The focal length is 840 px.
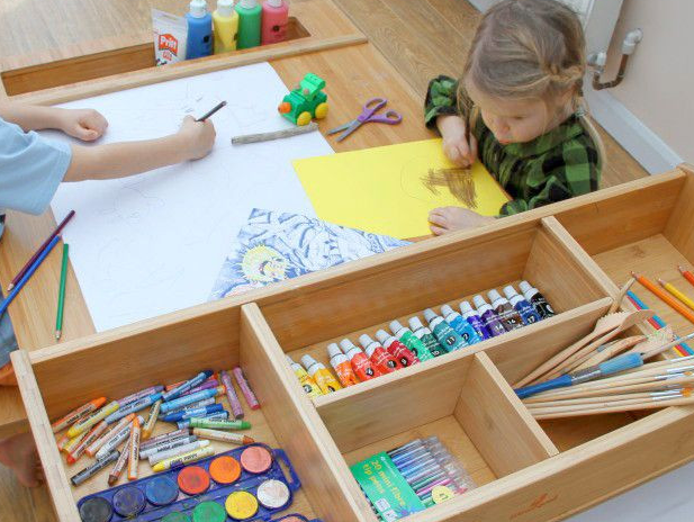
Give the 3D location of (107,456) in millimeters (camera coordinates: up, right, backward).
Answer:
(-251, -309, -1067)

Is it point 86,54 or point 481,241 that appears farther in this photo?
point 86,54

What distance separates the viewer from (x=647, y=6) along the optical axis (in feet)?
8.49

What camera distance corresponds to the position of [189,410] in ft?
3.72

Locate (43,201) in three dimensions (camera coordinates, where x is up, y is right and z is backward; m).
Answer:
(0.09, -0.47, -1.28)

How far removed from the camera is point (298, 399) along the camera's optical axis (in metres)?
1.02

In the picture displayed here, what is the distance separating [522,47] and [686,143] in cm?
144

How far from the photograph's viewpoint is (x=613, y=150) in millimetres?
2775

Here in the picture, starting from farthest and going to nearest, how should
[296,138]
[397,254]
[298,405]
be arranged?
[296,138], [397,254], [298,405]

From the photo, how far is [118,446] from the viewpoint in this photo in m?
1.09

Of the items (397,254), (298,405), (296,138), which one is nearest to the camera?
(298,405)

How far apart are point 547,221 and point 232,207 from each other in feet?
1.66

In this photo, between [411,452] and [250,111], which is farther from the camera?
[250,111]

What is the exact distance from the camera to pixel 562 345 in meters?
1.21

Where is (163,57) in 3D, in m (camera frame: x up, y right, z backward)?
(0.42, -0.38, -1.73)

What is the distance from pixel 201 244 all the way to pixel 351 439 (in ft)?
1.32

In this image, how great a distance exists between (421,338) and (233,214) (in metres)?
0.38

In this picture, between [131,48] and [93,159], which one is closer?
[93,159]

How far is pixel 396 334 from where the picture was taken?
1251 millimetres

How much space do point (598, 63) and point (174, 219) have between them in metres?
1.81

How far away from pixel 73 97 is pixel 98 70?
213 millimetres

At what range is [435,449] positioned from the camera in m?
1.16

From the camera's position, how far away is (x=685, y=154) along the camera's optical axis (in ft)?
8.53
